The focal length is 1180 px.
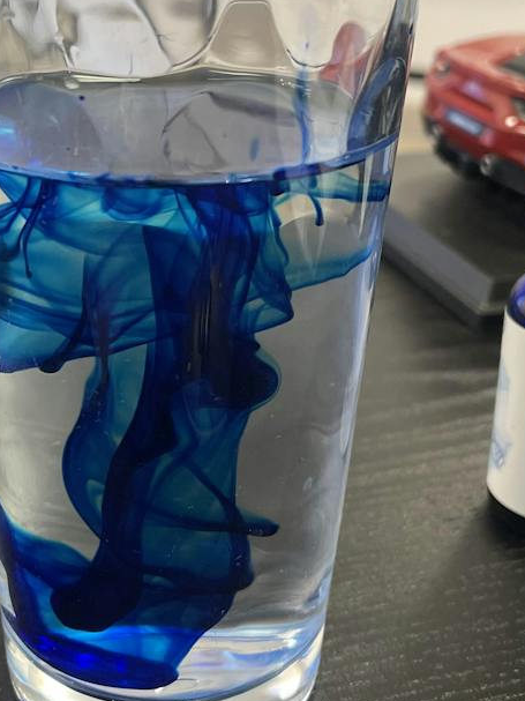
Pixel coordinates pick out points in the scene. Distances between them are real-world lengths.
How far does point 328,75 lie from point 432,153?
41cm

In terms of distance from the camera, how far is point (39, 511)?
254mm

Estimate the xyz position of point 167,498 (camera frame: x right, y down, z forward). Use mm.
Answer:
(-19, 30, 244)

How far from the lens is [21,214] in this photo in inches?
9.1

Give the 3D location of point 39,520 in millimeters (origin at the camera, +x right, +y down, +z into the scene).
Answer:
(-48, 36, 255)

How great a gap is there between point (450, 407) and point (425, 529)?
0.08 metres

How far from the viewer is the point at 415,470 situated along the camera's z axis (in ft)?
1.26

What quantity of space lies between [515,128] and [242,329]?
0.33 metres

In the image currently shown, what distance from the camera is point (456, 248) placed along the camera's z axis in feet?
1.67

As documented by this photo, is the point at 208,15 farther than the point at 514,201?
No

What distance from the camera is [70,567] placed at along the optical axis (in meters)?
0.25

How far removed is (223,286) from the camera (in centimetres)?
23

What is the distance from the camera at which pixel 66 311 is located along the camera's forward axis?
23 centimetres

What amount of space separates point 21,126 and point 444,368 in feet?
0.81

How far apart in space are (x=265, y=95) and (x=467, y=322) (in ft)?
0.85

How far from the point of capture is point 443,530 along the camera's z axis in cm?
35

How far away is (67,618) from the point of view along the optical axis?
0.85ft

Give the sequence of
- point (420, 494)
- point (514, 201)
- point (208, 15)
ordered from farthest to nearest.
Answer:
point (514, 201), point (420, 494), point (208, 15)

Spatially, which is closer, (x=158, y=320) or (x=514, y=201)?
(x=158, y=320)

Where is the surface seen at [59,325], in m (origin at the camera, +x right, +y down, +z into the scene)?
(-0.04, -0.01, 0.24)

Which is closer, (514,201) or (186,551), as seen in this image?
(186,551)

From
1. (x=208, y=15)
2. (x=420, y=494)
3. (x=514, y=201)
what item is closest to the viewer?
(x=208, y=15)

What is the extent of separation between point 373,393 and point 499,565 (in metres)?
0.10
